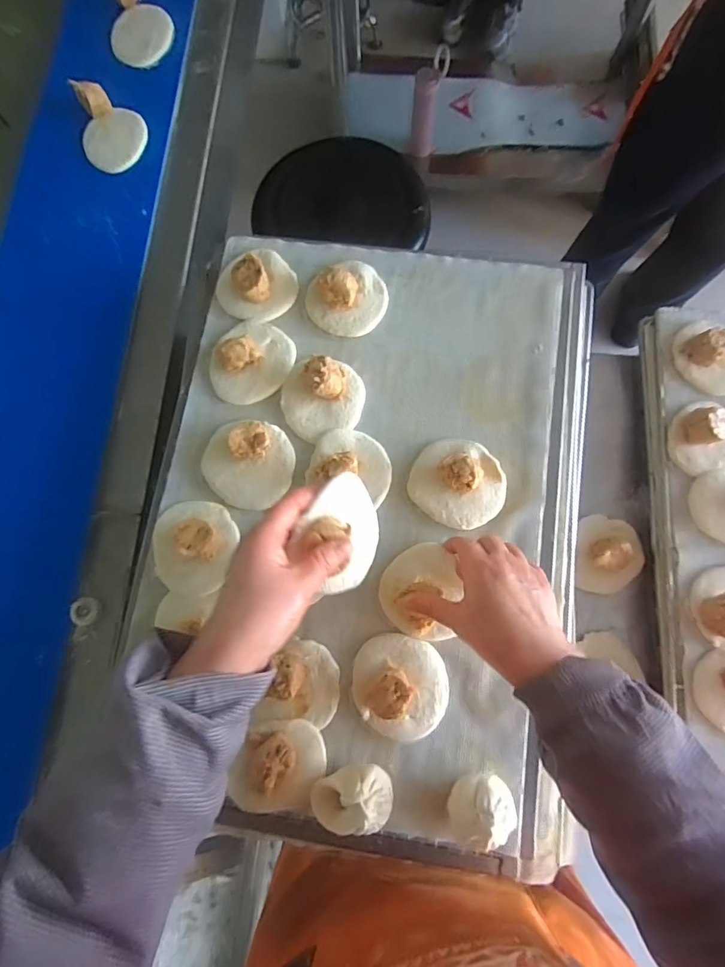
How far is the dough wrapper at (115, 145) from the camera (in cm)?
65.1
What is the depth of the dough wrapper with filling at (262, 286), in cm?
52.1
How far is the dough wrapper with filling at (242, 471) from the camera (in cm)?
48.3
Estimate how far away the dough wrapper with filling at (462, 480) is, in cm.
47.1
